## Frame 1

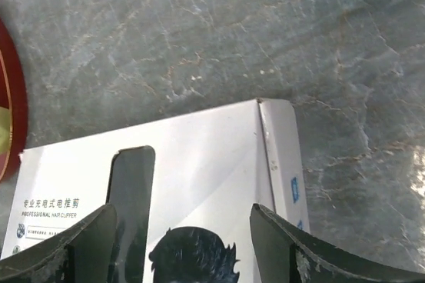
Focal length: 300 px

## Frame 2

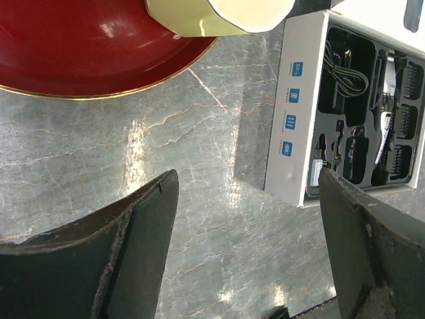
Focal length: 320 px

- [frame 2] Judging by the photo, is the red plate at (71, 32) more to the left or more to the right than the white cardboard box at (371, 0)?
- Left.
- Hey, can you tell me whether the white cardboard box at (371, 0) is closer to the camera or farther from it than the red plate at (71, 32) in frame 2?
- Farther.
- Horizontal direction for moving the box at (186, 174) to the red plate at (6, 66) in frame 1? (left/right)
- Left.
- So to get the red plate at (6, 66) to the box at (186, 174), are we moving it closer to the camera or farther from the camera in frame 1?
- Closer.
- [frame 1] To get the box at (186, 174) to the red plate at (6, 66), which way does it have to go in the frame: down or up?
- Up.
